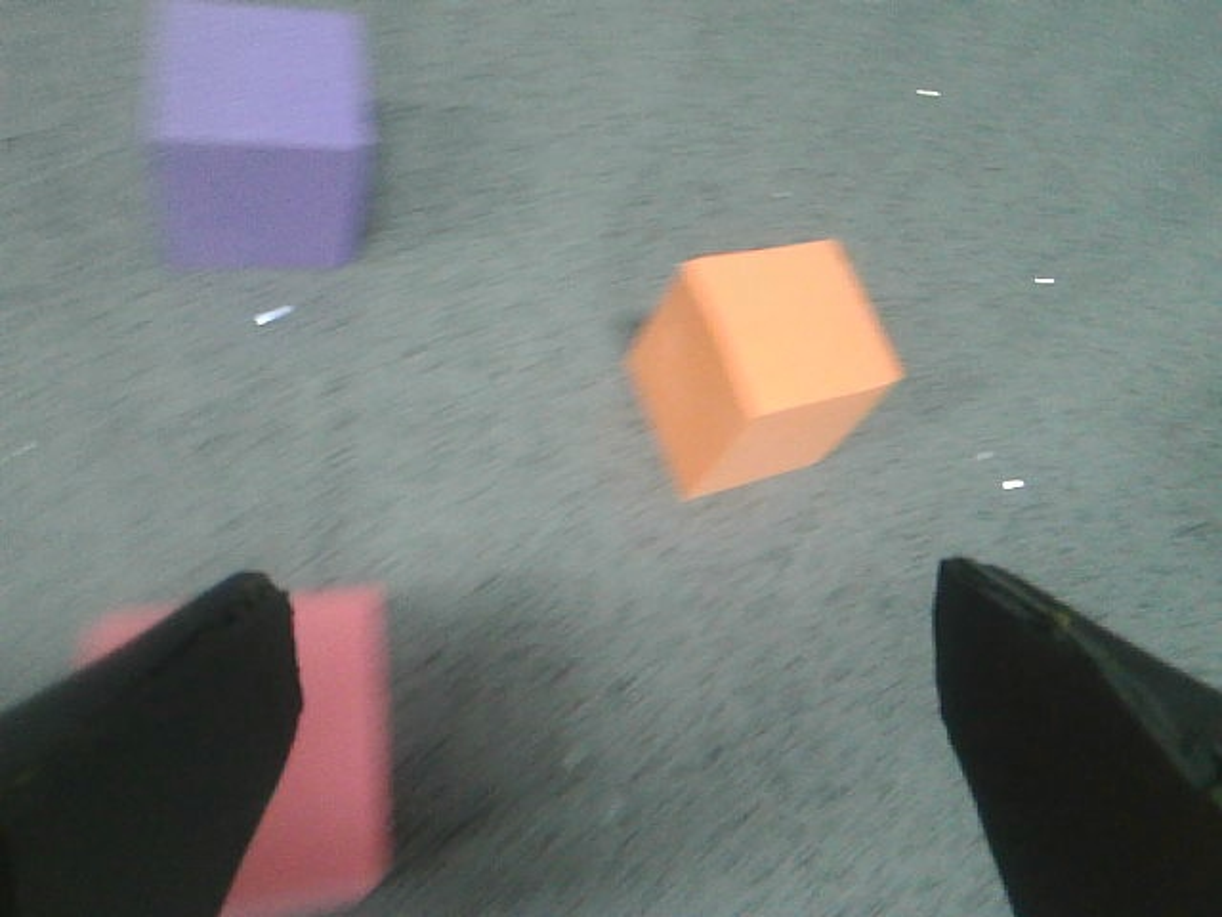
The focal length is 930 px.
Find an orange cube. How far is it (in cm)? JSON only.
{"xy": [764, 365], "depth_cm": 29.2}
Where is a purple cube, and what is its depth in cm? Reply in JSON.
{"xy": [258, 155], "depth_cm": 28.4}
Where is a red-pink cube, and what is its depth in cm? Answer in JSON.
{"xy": [327, 747], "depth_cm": 20.2}
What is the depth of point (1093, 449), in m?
0.400
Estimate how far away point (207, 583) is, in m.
0.271
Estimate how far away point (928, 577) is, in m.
0.344
